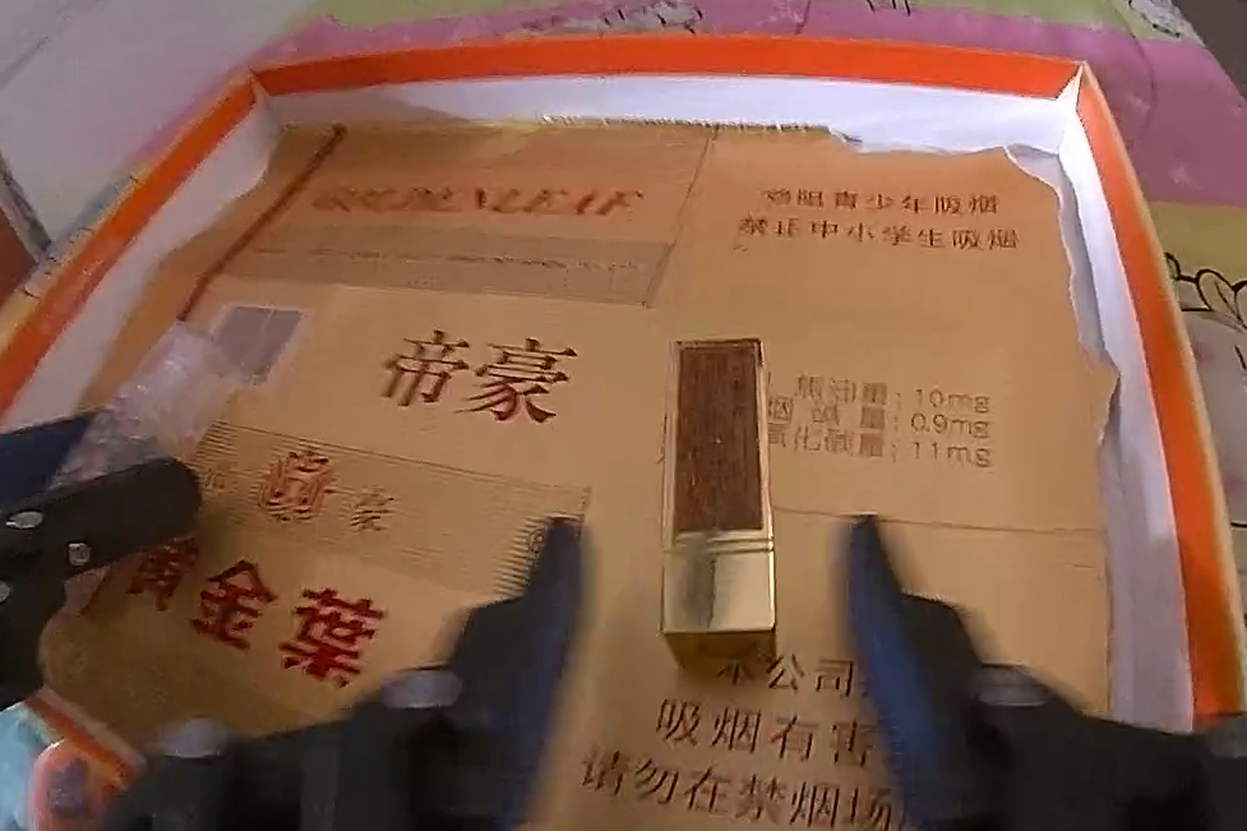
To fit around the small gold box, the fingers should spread 0.7 inches.
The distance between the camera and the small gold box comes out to 4.9 inches.
